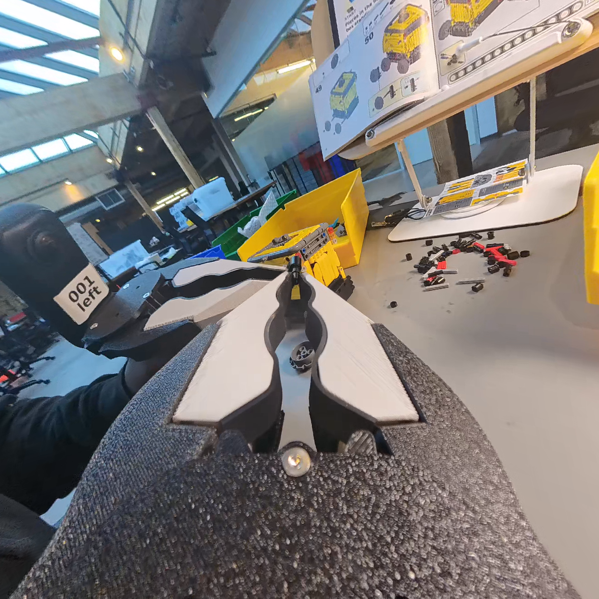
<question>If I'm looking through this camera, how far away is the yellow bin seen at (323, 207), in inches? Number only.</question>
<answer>25.4</answer>
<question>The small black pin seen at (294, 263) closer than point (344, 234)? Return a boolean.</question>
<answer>True</answer>
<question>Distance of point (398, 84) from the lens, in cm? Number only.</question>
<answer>30.5</answer>
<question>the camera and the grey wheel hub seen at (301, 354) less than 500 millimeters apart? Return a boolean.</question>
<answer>True</answer>
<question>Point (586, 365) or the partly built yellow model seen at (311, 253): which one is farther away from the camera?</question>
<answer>partly built yellow model seen at (311, 253)</answer>
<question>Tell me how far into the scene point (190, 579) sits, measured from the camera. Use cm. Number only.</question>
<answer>3.8</answer>
